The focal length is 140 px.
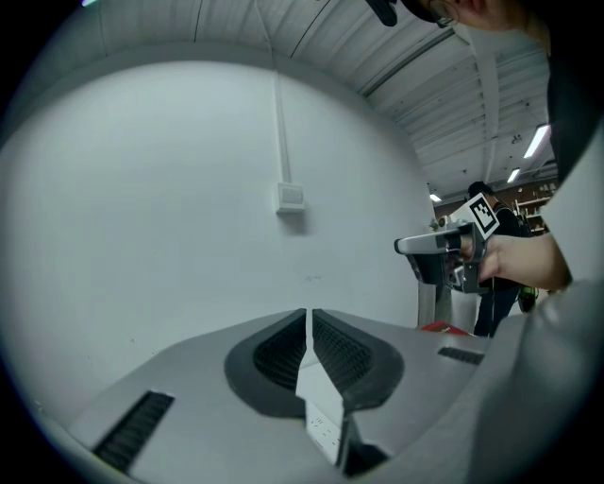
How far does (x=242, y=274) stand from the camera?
0.37m

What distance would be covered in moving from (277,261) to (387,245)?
2.044ft

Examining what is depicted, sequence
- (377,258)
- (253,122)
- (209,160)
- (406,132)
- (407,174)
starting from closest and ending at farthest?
(209,160)
(253,122)
(377,258)
(407,174)
(406,132)

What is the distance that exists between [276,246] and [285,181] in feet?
0.71

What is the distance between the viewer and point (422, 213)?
1144 millimetres

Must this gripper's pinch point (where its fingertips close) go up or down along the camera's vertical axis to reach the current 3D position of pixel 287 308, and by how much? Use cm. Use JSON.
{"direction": "down", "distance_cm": 15.7}

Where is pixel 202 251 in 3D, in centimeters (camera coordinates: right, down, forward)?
(-26.3, 2.8, 32.6)

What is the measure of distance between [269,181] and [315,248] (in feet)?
0.90

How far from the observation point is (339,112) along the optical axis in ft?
2.33

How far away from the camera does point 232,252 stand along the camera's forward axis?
36.4 centimetres

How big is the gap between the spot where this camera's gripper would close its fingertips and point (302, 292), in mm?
358

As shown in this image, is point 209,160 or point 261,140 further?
point 261,140

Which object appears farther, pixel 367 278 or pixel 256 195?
pixel 367 278

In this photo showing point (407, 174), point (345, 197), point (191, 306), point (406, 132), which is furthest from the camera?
point (406, 132)

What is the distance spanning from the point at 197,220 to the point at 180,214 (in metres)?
0.05

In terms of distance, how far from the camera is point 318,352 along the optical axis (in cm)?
9.7

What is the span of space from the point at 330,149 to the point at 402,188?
2.426ft

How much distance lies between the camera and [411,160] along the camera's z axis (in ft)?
4.22

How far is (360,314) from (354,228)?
1.251ft

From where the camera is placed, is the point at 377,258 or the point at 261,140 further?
the point at 377,258

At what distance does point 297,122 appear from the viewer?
1.742ft

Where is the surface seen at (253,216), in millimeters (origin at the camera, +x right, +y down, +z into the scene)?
(-147, -71, 403)

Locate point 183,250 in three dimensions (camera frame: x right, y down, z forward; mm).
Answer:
(-307, 23, 302)

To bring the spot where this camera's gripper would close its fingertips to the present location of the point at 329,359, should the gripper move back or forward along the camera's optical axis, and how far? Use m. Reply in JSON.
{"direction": "back", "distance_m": 0.026}

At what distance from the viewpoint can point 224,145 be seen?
0.38 meters

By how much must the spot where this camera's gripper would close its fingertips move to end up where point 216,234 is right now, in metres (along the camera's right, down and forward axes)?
(-0.241, -0.070, 0.238)

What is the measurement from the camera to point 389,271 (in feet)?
2.32
